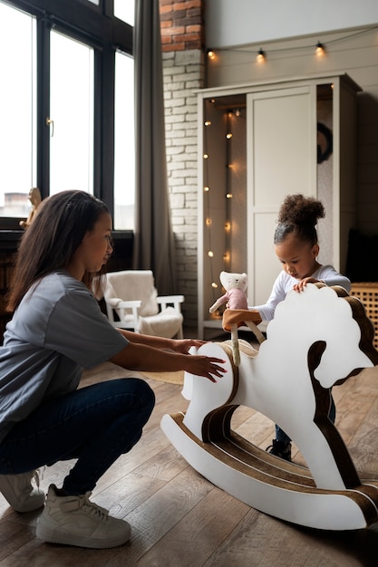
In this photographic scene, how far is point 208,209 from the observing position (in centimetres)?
630

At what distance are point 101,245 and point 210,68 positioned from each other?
5130mm

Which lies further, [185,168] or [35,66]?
[185,168]

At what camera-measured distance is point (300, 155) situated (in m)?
5.73

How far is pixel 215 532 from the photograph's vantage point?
2.13 m

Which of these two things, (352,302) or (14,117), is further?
(14,117)

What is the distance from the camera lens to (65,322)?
192 centimetres

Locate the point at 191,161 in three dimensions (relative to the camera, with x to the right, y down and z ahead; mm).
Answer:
(28, -1248, 6613)

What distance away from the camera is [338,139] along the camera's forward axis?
5586 millimetres

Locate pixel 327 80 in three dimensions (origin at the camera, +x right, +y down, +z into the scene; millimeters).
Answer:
(1190, -1747, 5543)

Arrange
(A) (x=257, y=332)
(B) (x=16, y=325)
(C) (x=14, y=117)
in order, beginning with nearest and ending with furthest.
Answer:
(B) (x=16, y=325), (A) (x=257, y=332), (C) (x=14, y=117)

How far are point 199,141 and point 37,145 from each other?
5.39ft

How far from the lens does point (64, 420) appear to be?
2.00 metres

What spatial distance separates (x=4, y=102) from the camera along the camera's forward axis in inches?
192

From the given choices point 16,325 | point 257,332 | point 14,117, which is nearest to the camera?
point 16,325

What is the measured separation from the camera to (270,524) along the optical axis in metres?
2.20

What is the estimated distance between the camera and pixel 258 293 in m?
5.96

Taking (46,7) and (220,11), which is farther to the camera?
(220,11)

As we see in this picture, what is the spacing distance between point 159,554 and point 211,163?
15.9 feet

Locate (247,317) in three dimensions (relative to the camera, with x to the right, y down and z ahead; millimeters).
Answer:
(223, 129, 2449)

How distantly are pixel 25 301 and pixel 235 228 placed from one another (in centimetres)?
473

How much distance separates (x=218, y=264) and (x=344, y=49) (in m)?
2.37

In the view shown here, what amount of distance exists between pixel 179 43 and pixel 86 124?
1.55 m
